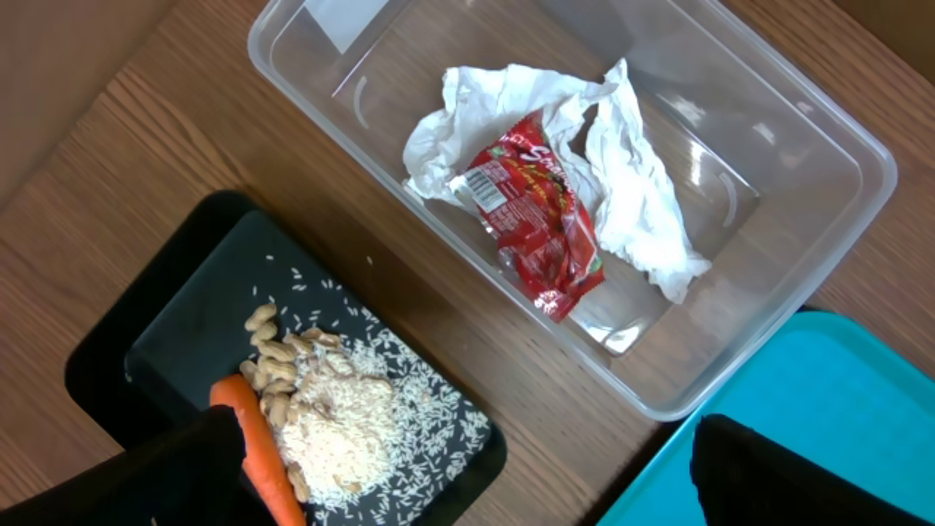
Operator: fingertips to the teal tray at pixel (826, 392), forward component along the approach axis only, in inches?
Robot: roughly 7.4 in
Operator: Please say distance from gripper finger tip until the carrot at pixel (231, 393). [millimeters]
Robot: roughly 294 mm
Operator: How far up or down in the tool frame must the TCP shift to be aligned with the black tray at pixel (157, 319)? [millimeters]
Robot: down 123 mm
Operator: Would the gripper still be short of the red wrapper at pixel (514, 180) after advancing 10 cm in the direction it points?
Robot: yes
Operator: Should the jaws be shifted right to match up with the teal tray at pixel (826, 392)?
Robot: yes
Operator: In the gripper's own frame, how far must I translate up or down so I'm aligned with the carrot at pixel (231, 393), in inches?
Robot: down 6.1 in
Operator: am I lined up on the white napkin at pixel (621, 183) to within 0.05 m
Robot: no
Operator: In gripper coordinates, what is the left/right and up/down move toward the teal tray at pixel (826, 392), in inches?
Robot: right 10.0 in, then down 6.1 in
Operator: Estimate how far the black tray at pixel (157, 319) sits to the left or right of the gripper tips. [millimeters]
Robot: left 237 mm
